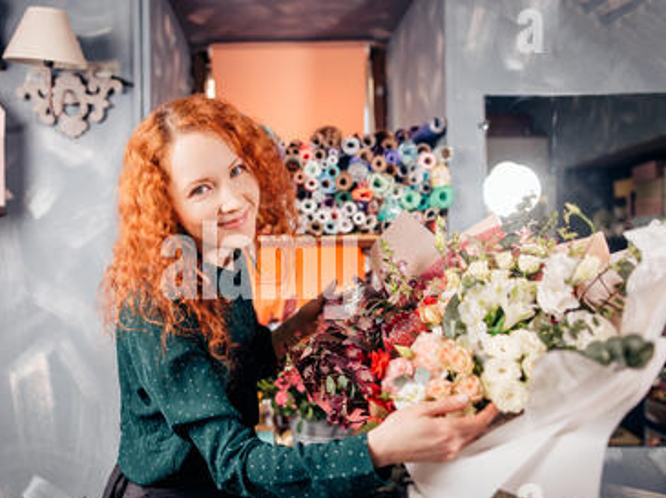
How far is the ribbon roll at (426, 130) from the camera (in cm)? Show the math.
Edge pixels: (411, 140), (446, 126)
Real span ≈ 11.9 cm
Span in pixels = √((446 - 411)² + (140 - 126)²) = 38 px
Focal length ≈ 600 px
Distance = focal length × real span / span in pixels = 600 × 11.9 / 38 = 187.9 cm
